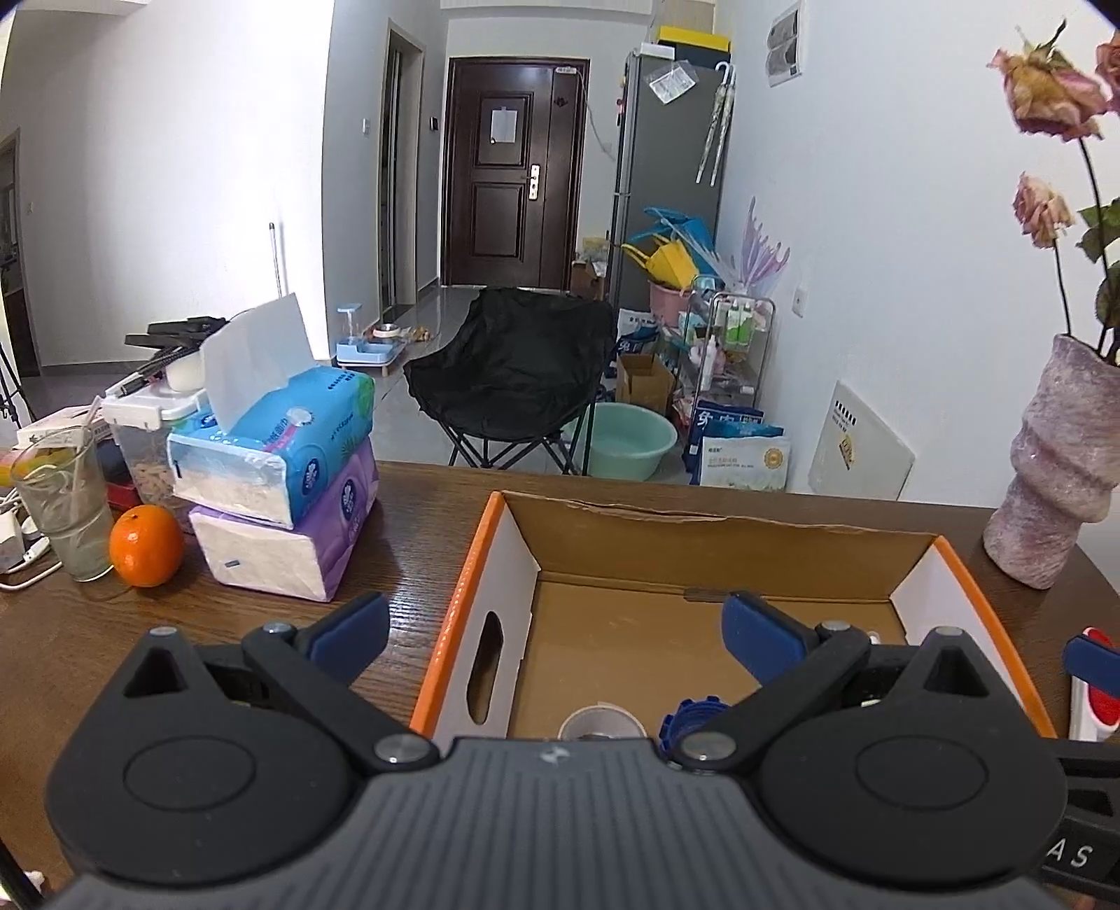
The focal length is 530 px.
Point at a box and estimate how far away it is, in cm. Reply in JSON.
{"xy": [647, 383], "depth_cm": 208.5}
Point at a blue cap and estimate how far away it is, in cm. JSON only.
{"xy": [690, 715], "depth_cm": 24.8}
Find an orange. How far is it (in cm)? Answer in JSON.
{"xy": [145, 542], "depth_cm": 28.4}
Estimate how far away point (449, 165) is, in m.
3.85
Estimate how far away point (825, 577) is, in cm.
33.9
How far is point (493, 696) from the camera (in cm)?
24.5
